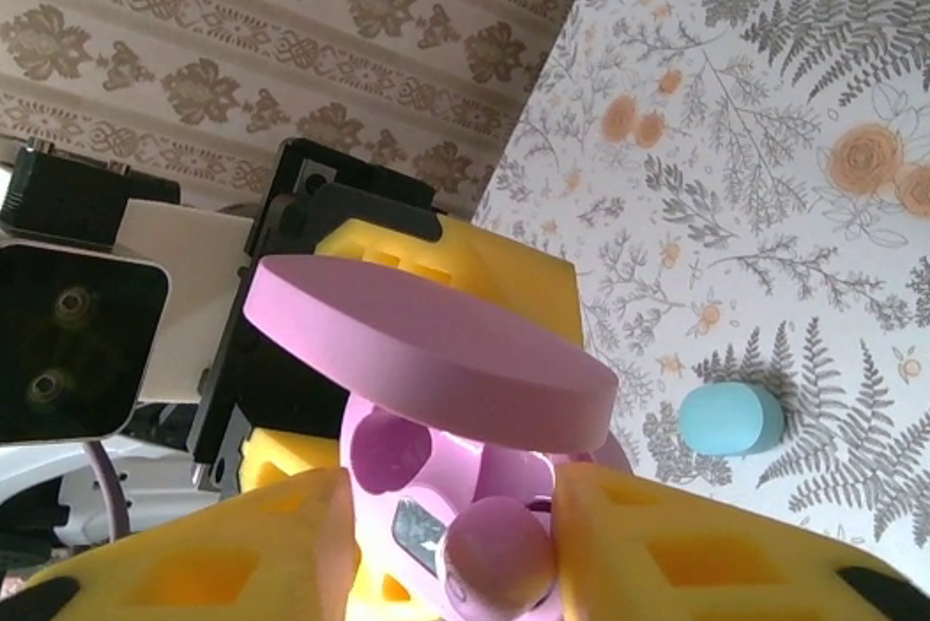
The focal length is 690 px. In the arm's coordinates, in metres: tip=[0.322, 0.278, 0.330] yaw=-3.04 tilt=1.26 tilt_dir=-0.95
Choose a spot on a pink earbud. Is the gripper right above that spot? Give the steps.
Pink earbud: pixel (497, 558)
Going straight down, the gripper lands at: (468, 497)
Error right in the image: about 0.005 m
Error up in the image: about -0.008 m
Image right, in the arm's axes = (cos(yaw), sin(yaw)) = (cos(-3.04), sin(-3.04)) = (-0.995, -0.101)
Image up, in the arm's axes = (-sin(yaw), cos(yaw)) = (0.101, -0.995)
Move = error right * image right + error up * image up = 0.005 * (-0.995, -0.101) + (-0.008) * (0.101, -0.995) = (-0.006, 0.007) m
Goal = tip + move = (0.322, 0.278) + (-0.006, 0.007) = (0.316, 0.285) m
Distance to move = sqrt((-0.006)^2 + 0.007^2) = 0.009 m
Lined up (within 0.02 m)? 0.009 < 0.02, so yes
